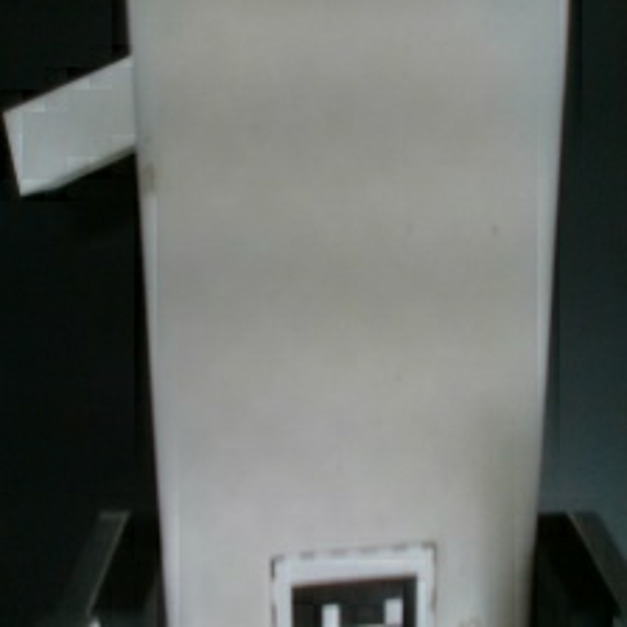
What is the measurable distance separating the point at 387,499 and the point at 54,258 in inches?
8.47

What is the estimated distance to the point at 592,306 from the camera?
0.239 metres

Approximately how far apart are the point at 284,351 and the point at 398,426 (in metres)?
0.019

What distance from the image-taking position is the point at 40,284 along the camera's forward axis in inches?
8.96

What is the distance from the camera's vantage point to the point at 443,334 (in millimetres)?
68

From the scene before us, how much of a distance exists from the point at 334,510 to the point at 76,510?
0.223m

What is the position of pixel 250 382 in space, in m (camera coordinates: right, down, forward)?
(-0.010, 0.006, 0.068)

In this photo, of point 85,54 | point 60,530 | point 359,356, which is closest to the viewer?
point 359,356

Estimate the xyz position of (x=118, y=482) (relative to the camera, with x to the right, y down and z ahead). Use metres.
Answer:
(-0.108, 0.053, 0.242)

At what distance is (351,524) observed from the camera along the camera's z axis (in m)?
0.071

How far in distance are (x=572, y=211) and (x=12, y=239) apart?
0.288 meters

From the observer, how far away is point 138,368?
0.235 metres

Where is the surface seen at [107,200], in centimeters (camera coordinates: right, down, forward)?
(-10.6, -3.1, 22.4)

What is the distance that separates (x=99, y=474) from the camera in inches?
9.48

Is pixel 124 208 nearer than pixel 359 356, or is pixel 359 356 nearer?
pixel 359 356

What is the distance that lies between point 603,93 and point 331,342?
8.76 inches

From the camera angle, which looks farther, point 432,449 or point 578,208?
point 578,208

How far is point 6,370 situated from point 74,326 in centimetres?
3.9

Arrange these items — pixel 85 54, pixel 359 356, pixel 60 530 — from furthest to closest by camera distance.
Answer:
1. pixel 60 530
2. pixel 85 54
3. pixel 359 356

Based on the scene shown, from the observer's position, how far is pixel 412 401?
0.069 m

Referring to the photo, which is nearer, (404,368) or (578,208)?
(404,368)

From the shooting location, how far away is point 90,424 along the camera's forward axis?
0.237m

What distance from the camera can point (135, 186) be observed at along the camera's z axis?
0.224 metres
